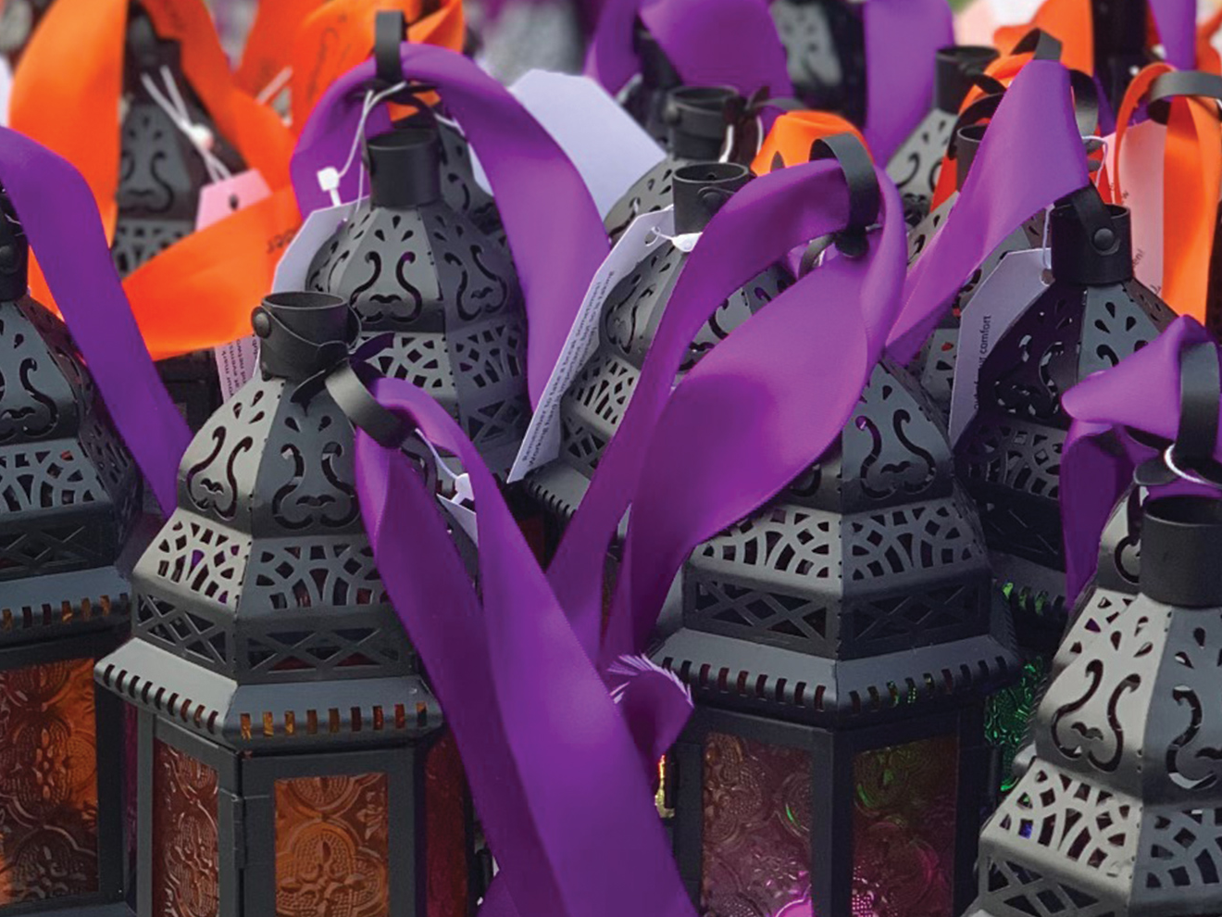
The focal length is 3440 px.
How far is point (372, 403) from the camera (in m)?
0.69
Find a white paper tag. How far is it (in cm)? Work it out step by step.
Location: (586, 337)
Opposite edges: (512, 483), (655, 211)
Apparent size = sqrt((655 - 512)**2 + (483 - 211)**2) = 307 px
True size ~ 6.9 cm
Distance = focal length * true size / apparent size = 3440 * 6.9 / 307 = 77.3 cm
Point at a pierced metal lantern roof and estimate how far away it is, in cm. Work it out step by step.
Location: (274, 565)
Opposite edges: (269, 741), (281, 293)
Apparent size = sqrt((281 - 269)**2 + (741 - 293)**2) = 448 px
True size ~ 9.0 cm
Distance = focal length * true size / apparent size = 3440 * 9.0 / 448 = 69.1 cm
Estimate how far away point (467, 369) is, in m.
0.79
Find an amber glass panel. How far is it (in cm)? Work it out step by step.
Location: (43, 782)
Opposite edges: (43, 899), (45, 663)
Apparent size = sqrt((45 - 43)**2 + (899 - 663)**2) = 236 px
True size ~ 5.2 cm
Distance = focal length * true size / apparent size = 3440 * 5.2 / 236 = 75.8 cm
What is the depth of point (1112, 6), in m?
0.90
